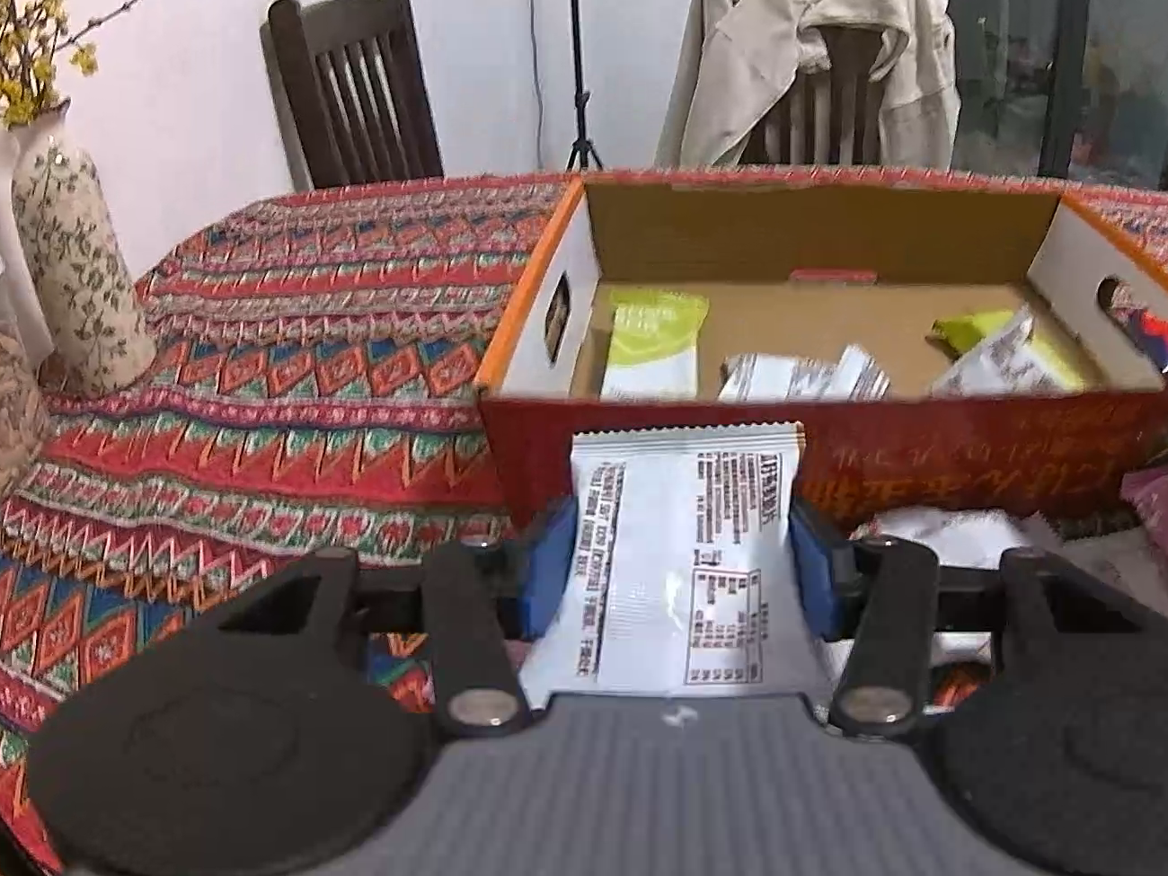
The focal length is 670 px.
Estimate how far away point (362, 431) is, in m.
0.30
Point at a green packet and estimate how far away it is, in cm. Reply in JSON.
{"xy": [656, 326], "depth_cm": 34.4}
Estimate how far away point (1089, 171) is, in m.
2.06
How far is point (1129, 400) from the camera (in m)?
0.21
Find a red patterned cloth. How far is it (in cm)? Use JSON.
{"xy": [302, 411], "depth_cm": 31.7}
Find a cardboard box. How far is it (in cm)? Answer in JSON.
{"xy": [806, 269], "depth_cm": 42.7}
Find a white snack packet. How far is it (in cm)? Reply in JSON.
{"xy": [681, 594], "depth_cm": 13.1}
